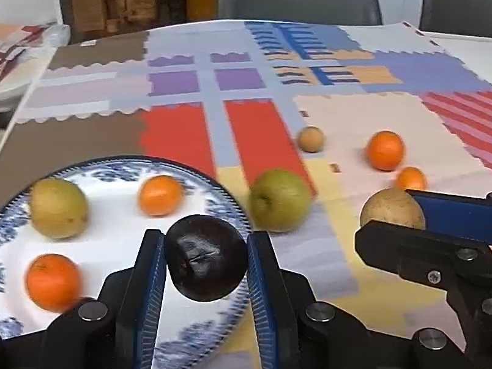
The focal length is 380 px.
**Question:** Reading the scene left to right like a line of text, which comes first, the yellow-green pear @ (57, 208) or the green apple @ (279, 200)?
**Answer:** the yellow-green pear

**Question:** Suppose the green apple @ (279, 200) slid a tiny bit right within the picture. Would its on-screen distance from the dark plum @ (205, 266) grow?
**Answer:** yes

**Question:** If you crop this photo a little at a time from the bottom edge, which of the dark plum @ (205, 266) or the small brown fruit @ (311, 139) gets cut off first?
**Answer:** the dark plum

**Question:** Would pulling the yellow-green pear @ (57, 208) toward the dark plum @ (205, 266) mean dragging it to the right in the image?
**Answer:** yes

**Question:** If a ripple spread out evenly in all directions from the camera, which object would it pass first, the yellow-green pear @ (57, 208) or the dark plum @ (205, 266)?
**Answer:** the dark plum

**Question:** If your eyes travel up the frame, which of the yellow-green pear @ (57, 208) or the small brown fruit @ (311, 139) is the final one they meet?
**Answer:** the small brown fruit

